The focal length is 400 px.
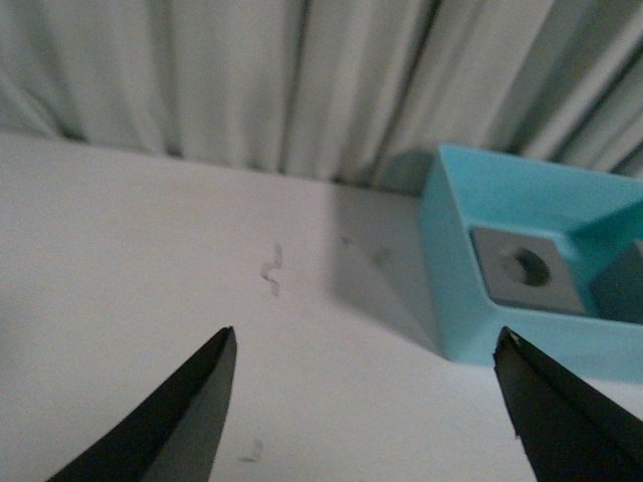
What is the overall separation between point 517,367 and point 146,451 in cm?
7.6

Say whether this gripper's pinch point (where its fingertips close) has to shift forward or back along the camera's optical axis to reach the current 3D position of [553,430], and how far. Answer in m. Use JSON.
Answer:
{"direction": "back", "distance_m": 0.023}

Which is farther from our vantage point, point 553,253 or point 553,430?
point 553,253

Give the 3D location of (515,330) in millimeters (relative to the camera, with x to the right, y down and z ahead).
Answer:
(152, 65, 311)

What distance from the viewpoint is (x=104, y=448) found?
6.2 cm

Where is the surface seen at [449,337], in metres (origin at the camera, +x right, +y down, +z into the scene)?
(0.121, 0.086, 0.379)

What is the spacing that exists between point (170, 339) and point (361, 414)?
0.176 meters

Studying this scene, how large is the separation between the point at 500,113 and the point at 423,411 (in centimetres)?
33.2

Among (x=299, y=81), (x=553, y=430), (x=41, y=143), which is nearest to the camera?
(x=553, y=430)

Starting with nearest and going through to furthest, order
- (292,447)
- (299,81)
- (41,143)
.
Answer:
(292,447)
(299,81)
(41,143)

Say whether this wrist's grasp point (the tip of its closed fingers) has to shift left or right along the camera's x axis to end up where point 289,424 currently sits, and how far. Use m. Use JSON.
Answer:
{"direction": "left", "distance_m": 0.034}

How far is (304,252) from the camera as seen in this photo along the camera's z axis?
0.438m

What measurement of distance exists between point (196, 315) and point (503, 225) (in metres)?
0.411

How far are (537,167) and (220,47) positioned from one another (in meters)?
0.372

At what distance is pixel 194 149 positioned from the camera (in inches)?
19.46

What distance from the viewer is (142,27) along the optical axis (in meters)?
0.366

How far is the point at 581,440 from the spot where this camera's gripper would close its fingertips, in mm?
50

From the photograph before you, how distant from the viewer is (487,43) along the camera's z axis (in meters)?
0.388

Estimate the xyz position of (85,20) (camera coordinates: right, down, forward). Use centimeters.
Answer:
(-21.4, -20.6, 36.1)

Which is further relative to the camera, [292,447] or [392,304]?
[392,304]

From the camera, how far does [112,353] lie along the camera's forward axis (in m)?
0.330

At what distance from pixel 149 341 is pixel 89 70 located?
11.10 inches

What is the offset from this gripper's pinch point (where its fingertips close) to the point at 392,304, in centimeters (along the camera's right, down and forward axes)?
(6.4, 3.8, 31.3)

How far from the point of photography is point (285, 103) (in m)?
0.436

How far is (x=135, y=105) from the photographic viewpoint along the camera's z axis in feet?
1.434

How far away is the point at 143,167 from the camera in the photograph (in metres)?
0.470

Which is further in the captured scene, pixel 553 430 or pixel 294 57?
pixel 294 57
